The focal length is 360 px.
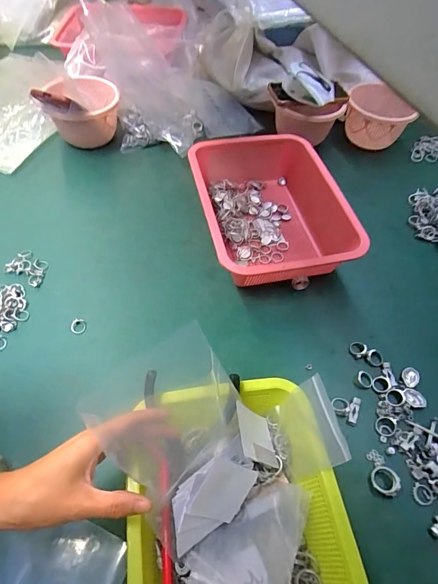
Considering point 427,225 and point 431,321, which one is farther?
point 427,225

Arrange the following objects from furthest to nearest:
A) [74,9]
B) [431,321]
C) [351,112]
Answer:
[74,9]
[351,112]
[431,321]

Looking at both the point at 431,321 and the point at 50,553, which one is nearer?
the point at 50,553

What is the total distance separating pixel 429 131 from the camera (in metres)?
0.77

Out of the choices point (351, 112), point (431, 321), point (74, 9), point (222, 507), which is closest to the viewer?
point (222, 507)

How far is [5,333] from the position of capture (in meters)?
0.49

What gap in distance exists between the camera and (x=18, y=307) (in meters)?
0.51

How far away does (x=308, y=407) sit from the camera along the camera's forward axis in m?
0.37

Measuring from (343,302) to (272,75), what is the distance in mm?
538

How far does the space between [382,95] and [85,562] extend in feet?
2.85

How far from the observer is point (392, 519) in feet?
1.30

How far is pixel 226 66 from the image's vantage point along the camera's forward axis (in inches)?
31.22

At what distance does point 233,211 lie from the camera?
2.063 ft

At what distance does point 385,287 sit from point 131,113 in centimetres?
59.8

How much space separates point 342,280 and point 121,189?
1.430 ft

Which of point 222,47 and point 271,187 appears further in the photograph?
point 222,47

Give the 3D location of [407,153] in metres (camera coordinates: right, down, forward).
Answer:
(0.407, -0.298, 0.769)

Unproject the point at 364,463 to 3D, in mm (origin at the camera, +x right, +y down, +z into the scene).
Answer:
(171, 201, 420)

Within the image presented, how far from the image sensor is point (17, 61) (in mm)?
947

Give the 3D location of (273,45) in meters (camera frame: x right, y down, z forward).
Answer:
(0.111, -0.505, 0.731)

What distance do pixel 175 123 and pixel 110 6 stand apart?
1.100 feet

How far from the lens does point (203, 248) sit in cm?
59.8

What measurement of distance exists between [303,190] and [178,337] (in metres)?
0.36
